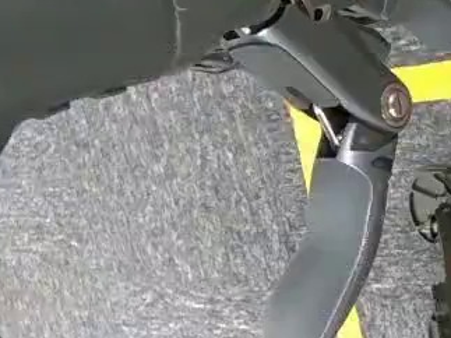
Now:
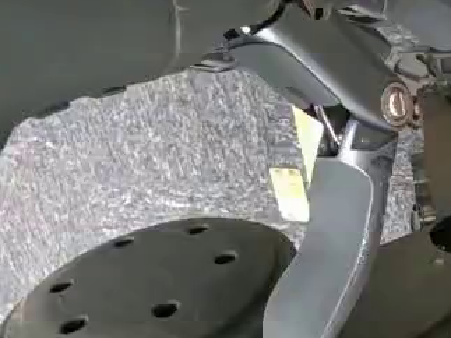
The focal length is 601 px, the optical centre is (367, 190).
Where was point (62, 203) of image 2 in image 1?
[83, 300]
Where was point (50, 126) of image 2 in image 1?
[76, 226]
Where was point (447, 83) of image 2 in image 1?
out of view
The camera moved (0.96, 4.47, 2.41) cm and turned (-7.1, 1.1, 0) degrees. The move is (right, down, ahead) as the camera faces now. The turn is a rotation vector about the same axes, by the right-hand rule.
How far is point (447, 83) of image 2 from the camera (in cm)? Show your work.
In image 1: out of view, so can't triangulate
Depth ≈ 64.0 cm
